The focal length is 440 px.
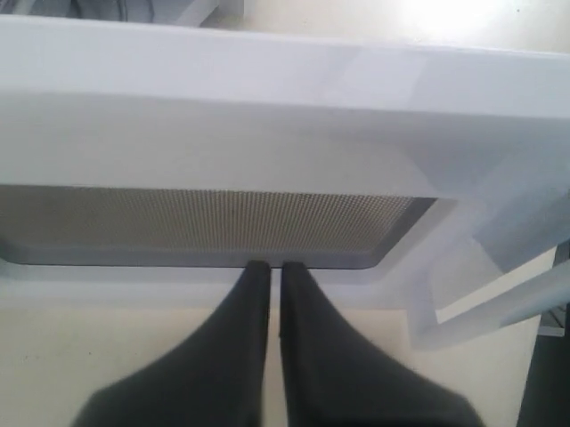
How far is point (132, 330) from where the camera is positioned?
33.3 centimetres

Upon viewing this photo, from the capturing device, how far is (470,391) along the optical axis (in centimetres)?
33.3

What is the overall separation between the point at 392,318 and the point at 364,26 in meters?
0.339

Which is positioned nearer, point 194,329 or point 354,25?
point 194,329

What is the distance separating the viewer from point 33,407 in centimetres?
30.9

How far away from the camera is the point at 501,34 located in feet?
1.738

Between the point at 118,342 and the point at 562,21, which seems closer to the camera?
the point at 118,342

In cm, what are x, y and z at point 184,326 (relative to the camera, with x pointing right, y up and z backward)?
(-7.5, -10.1, -33.6)

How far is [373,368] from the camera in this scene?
0.064m

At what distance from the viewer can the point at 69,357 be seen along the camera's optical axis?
325 millimetres

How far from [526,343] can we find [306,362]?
1.166ft

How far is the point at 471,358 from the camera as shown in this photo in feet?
1.126

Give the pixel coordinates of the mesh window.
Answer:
(206, 222)

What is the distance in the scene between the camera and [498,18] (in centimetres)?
54.2

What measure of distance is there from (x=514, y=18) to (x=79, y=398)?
0.606 m

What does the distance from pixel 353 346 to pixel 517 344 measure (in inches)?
13.49

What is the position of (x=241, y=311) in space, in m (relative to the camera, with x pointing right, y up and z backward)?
(-0.008, -0.024, -0.087)

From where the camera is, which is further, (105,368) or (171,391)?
(105,368)
